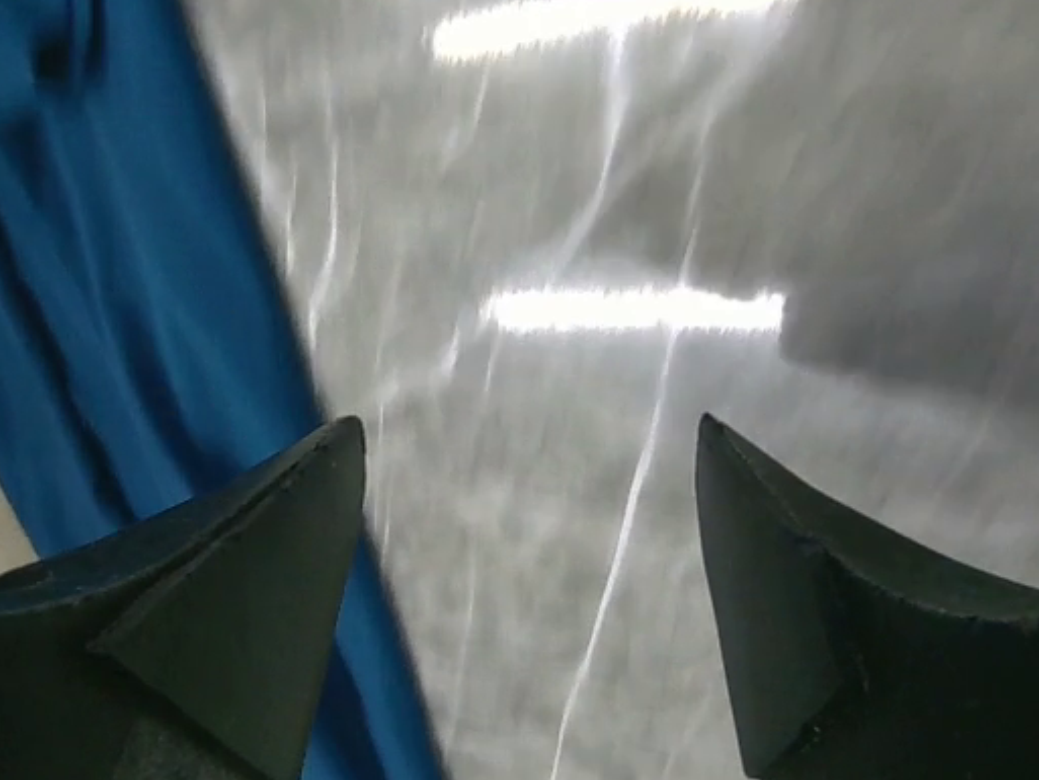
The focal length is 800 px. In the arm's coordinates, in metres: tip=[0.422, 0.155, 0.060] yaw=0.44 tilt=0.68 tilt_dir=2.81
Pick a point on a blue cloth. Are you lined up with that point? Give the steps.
Blue cloth: pixel (77, 246)
Where the gripper would land if it went straight down: (629, 350)
Error right in the image: about -0.204 m
Error up in the image: about -0.003 m
Image right, in the arm's axes = (cos(yaw), sin(yaw)) = (cos(0.44), sin(0.44)) = (0.905, 0.426)
Image up, in the arm's axes = (-sin(yaw), cos(yaw)) = (-0.426, 0.905)
Move = error right * image right + error up * image up = -0.204 * (0.905, 0.426) + (-0.003) * (-0.426, 0.905) = (-0.183, -0.090) m
Goal = tip + move = (0.422, 0.155) + (-0.183, -0.090) = (0.239, 0.065) m
Distance to move = sqrt((-0.183)^2 + (-0.090)^2) = 0.204 m
Lined up (within 0.02 m)? 0.204 >= 0.02, so no
